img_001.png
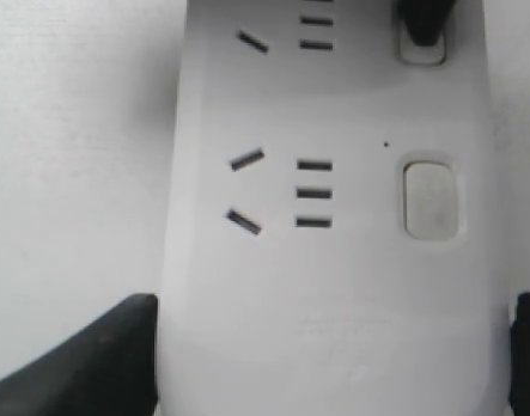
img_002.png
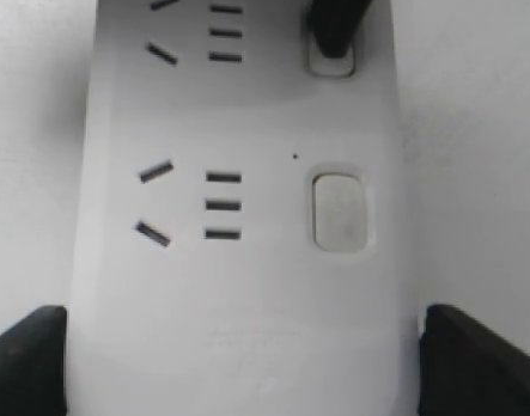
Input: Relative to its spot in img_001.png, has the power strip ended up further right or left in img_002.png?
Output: Left
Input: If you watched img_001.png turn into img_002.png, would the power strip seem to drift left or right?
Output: Left
